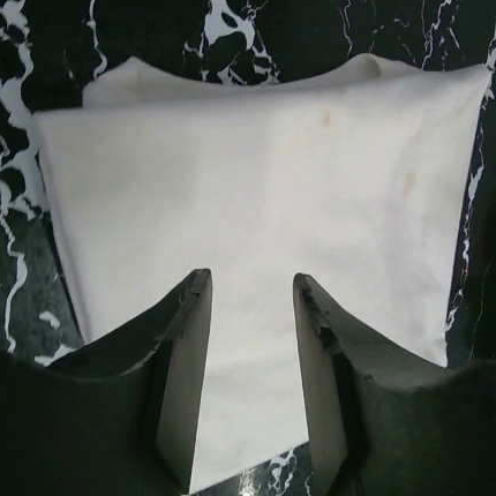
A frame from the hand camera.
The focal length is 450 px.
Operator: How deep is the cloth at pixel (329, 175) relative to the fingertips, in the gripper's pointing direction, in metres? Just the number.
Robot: 0.091
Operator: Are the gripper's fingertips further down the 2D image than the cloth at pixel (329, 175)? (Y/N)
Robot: Y
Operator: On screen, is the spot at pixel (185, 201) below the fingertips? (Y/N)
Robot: N
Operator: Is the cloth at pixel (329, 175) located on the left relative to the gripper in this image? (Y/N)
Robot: N
